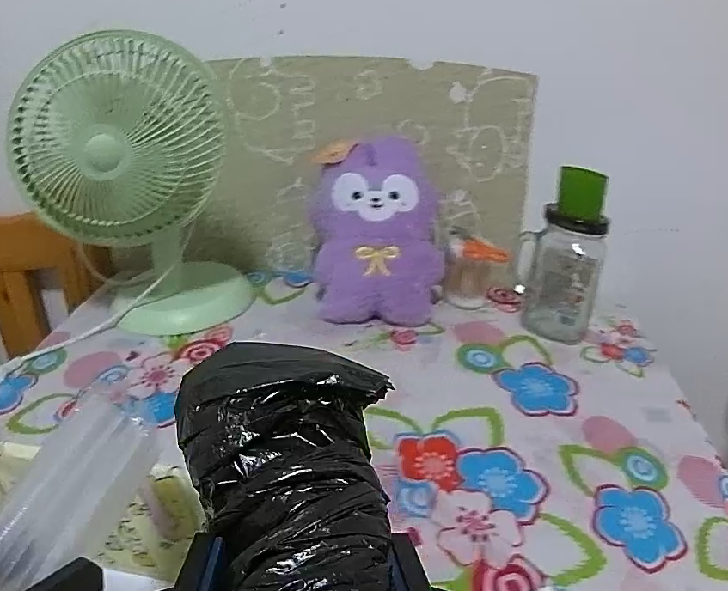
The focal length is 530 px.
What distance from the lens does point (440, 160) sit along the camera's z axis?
2.133ft

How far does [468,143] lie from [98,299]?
50.8 cm

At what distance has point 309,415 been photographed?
0.402ft

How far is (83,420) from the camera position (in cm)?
14.7

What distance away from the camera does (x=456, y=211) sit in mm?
675

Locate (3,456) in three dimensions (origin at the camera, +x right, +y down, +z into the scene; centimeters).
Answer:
(-19.8, 8.0, 23.1)

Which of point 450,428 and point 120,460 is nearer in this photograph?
point 120,460

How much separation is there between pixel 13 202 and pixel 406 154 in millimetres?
578

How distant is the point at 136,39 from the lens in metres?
0.40

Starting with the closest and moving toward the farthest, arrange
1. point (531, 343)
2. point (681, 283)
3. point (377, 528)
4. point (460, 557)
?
point (377, 528) → point (460, 557) → point (531, 343) → point (681, 283)

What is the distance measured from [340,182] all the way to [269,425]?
0.50m

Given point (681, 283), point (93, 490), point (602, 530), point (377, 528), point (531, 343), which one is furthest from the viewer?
point (681, 283)

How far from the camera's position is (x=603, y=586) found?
27.9cm

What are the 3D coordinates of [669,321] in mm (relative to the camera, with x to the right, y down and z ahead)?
(461, 14, 705)

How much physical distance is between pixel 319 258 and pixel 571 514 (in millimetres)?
375

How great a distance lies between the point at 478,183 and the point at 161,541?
0.56 metres

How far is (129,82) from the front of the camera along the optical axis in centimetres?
41.1

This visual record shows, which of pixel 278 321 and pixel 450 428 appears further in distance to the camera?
pixel 278 321

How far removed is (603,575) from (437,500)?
130 millimetres

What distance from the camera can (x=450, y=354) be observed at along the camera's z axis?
0.53 metres

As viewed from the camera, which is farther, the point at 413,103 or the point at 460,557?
the point at 413,103

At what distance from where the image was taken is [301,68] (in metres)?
0.61

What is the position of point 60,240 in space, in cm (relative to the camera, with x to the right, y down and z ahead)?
(-41.9, -9.7, 66.0)
